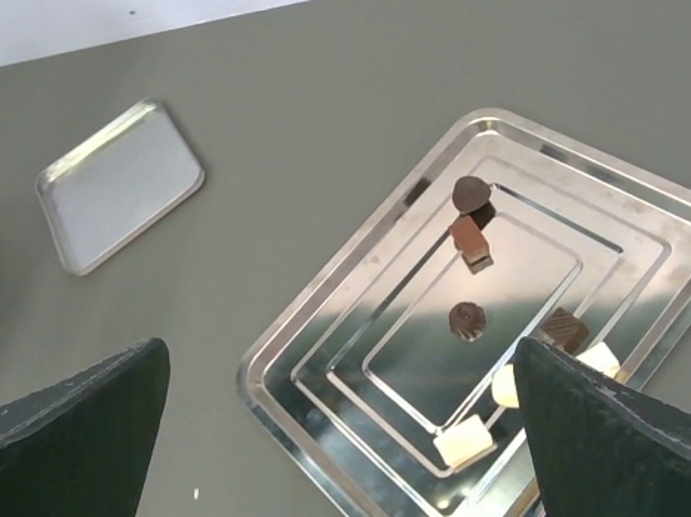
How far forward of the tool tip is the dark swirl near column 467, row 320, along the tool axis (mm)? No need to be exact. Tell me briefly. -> Roughly 177 mm.
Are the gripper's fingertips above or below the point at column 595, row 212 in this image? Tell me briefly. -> In the image, the gripper's fingertips are below the point at column 595, row 212.
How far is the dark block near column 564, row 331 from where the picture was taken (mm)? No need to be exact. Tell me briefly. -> Maybe 417 mm.
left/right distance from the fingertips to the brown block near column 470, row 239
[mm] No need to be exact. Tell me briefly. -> Looks like 99 mm right.
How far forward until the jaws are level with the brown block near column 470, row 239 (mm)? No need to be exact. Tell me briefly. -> Approx. 243 mm.
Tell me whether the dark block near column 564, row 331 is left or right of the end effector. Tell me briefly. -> right
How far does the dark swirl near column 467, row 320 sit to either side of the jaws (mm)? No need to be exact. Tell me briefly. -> 92 mm right.
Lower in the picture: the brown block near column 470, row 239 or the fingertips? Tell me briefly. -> The fingertips are lower in the picture.
